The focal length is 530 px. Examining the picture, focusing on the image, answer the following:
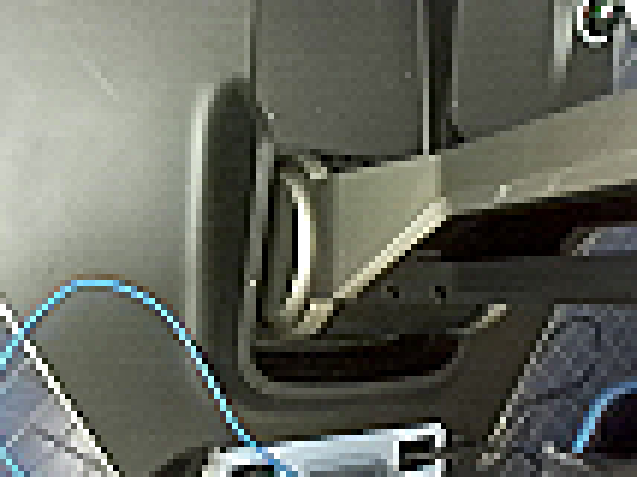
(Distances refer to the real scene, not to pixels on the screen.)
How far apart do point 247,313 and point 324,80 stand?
217mm

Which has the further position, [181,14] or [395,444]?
[395,444]

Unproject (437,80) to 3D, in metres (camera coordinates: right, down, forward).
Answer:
(0.107, -0.143, 0.496)

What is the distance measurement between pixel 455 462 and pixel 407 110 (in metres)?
0.328

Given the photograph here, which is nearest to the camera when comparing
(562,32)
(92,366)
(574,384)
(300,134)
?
(92,366)

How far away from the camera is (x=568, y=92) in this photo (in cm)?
55.7

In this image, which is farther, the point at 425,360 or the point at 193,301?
the point at 425,360

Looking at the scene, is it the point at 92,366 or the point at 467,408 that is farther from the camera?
the point at 467,408

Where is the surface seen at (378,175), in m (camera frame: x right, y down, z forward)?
(0.030, -0.032, 0.278)

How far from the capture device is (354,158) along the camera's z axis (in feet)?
1.538

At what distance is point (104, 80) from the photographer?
0.346 metres

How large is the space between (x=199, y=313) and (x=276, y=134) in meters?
0.160

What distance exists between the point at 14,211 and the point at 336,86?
0.274m

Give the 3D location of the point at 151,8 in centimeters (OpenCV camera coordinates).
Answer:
(-11.3, -15.5, 36.0)

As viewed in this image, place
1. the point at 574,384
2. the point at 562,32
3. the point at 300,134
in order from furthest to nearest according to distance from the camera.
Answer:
the point at 574,384 > the point at 562,32 > the point at 300,134

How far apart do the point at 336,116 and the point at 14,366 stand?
47.6 centimetres

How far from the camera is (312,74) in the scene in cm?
45.6

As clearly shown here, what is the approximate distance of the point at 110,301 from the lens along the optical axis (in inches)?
13.69

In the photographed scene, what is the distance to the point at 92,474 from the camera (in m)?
0.663

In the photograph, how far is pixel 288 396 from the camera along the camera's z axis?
38.2 cm

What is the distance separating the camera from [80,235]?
0.340 m

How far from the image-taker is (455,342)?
18.36 inches

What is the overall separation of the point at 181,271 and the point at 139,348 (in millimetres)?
60
